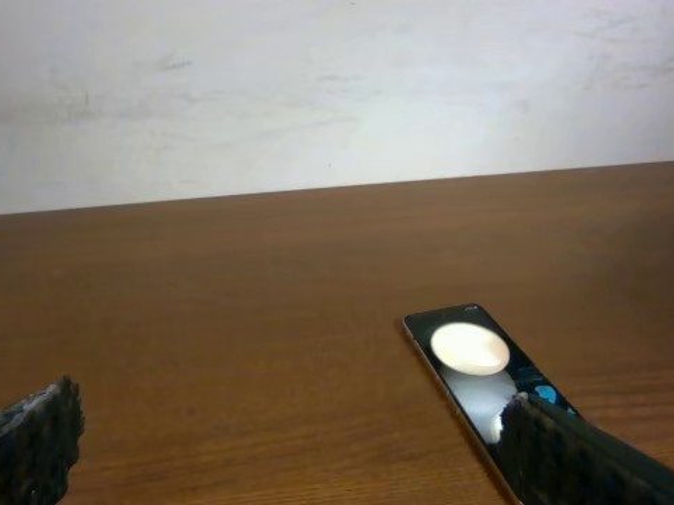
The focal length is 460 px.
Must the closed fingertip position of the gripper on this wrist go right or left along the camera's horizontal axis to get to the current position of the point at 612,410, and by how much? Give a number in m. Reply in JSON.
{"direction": "right", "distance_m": 0.187}

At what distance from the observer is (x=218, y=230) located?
0.526 meters

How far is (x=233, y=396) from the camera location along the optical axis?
0.312 metres

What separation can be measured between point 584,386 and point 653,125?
21.46 inches

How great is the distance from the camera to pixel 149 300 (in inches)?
15.98

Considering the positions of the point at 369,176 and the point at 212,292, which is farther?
the point at 369,176

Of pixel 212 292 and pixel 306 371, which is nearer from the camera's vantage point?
pixel 306 371

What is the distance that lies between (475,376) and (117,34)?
0.509 metres

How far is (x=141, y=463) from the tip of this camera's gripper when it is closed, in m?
0.222

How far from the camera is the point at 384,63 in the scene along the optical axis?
1.879 ft

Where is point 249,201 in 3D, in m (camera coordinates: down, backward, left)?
(-0.068, -0.598, 0.117)

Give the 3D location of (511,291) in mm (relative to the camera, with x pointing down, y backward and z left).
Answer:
(35, -425, -157)

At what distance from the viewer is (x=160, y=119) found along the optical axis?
1.802 feet

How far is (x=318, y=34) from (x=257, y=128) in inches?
5.26

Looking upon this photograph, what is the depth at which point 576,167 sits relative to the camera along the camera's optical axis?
0.705 metres

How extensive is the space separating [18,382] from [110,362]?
6.5cm

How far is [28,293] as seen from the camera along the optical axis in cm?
41.3

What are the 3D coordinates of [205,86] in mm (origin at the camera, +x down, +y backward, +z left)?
(-202, -542, 160)

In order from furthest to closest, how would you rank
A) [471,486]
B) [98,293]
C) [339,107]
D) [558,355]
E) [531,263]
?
[339,107]
[531,263]
[98,293]
[558,355]
[471,486]

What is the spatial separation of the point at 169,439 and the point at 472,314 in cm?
25.2

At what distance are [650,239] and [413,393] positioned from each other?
362 millimetres

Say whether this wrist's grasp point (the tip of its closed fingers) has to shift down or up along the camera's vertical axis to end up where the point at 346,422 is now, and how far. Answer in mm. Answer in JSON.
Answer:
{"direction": "down", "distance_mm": 76}

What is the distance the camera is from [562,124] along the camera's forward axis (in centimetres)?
66.4

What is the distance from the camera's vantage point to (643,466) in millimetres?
68

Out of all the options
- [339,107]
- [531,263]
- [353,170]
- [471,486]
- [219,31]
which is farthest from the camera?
[353,170]

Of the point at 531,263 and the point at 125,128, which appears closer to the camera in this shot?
the point at 531,263

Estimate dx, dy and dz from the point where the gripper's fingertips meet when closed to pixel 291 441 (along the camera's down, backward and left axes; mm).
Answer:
(84, -187, 20)
